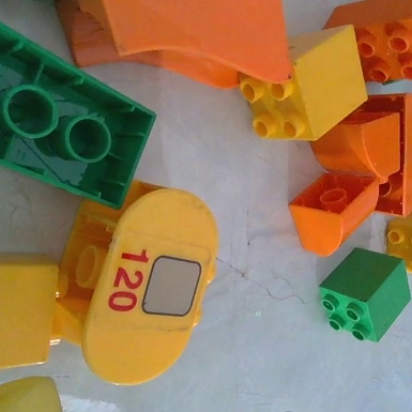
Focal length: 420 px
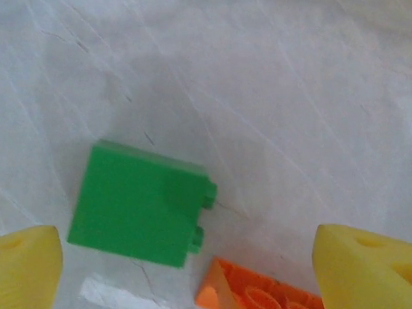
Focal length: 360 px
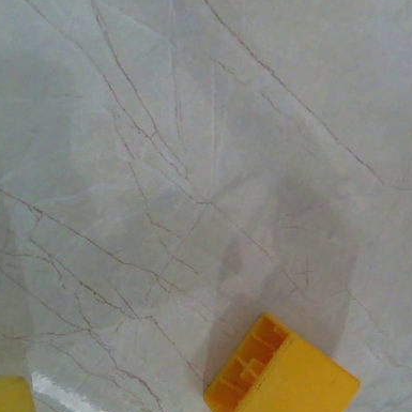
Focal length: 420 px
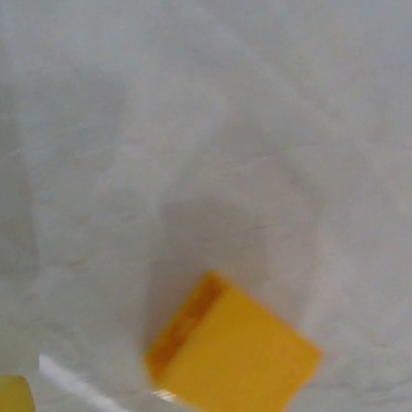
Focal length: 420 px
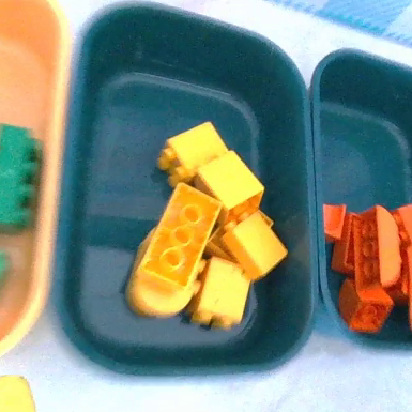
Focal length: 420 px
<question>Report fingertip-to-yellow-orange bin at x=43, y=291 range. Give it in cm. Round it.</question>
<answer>About 16 centimetres.</answer>
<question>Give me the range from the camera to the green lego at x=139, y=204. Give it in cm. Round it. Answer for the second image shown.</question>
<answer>About 11 centimetres.</answer>
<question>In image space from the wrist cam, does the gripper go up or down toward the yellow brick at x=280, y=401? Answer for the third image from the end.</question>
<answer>Down.</answer>
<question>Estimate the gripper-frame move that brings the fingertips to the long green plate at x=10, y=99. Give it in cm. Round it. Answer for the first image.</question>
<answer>Left 6 centimetres; up 6 centimetres; forward 5 centimetres.</answer>
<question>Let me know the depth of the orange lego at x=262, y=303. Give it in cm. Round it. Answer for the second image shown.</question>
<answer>About 12 centimetres.</answer>
